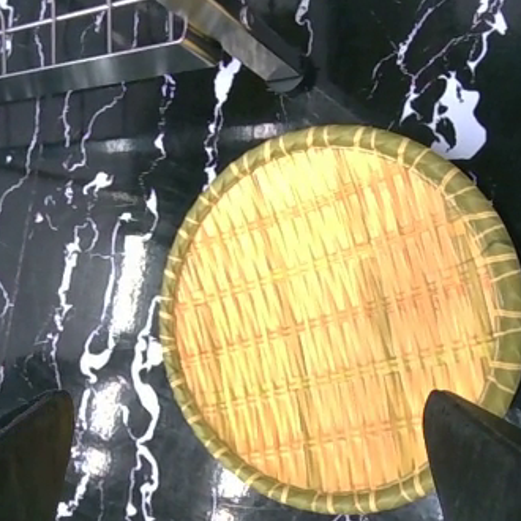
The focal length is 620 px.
Give the horizontal offset in the image from the fingertips to the round woven plate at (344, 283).
Answer: 4.5 centimetres to the right
if the hand moves 19 centimetres straight ahead, does it still fall short of the round woven plate
Return a boolean.
Answer: false
